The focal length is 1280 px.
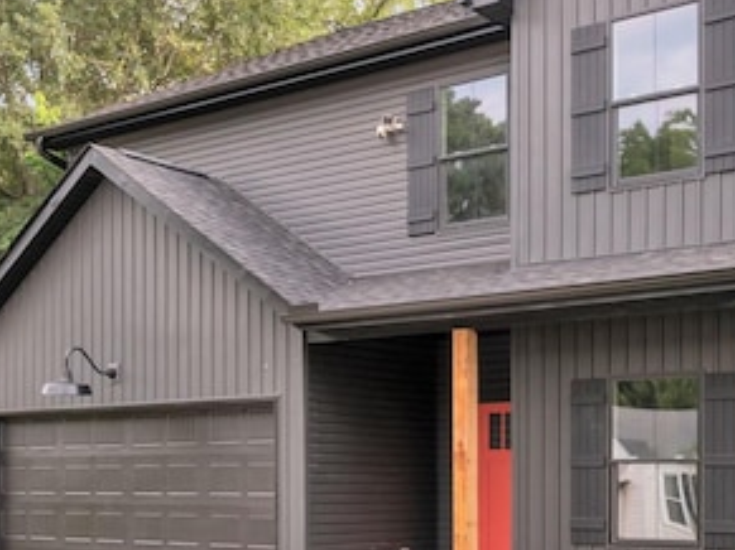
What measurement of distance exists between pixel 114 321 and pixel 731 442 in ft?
22.3

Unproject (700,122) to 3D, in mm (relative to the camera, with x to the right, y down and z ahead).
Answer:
(2780, -1276, 10463)

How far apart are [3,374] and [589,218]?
7431 millimetres

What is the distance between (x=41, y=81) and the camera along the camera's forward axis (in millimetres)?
21025

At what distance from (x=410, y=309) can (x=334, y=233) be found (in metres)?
3.16

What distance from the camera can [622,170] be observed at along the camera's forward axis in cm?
1093

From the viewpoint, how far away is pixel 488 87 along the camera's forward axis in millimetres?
12657

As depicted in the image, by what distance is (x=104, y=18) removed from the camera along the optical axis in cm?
2132

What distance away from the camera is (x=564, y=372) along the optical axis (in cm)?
1096

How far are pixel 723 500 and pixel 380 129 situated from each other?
5.61m

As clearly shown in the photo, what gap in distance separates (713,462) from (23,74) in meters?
14.3

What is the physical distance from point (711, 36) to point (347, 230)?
4830 mm

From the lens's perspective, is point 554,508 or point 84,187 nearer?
point 554,508

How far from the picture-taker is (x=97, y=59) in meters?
22.0

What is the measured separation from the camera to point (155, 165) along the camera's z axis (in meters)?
14.5

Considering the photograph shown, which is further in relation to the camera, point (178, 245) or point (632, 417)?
point (178, 245)

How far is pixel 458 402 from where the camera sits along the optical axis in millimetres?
10812

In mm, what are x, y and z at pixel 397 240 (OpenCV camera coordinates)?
(321, -356, 13305)

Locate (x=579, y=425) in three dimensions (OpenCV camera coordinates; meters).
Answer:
(1.81, 1.28, 10.78)

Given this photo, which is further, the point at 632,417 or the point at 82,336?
the point at 82,336

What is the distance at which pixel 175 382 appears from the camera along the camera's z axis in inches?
519
